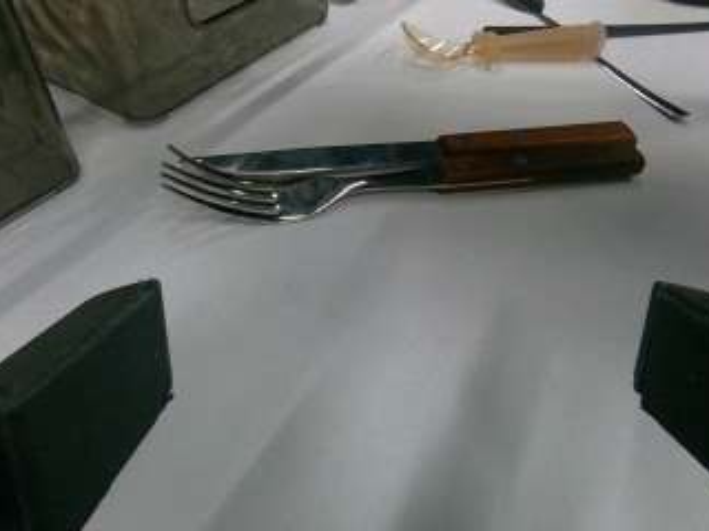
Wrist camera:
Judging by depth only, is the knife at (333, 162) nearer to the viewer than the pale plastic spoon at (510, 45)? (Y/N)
Y
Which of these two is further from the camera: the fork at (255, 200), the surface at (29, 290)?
The fork at (255, 200)
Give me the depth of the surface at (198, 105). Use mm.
Around 221 millimetres
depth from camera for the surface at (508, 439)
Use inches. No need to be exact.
Around 5 inches
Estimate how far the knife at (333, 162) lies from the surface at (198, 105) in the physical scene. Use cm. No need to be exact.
Around 7 centimetres
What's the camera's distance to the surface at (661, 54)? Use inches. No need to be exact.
Around 12 inches
